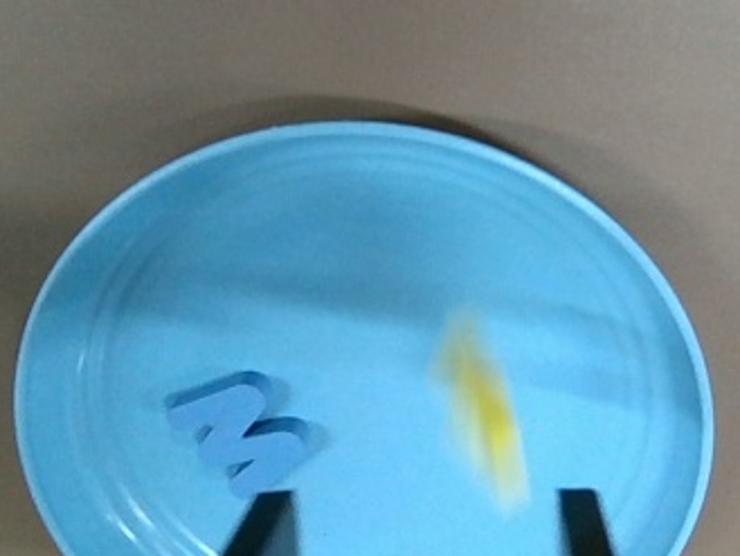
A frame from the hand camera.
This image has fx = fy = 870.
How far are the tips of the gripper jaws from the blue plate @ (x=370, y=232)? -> 10 cm in a straight line.
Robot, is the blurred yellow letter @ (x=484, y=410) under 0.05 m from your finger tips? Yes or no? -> no
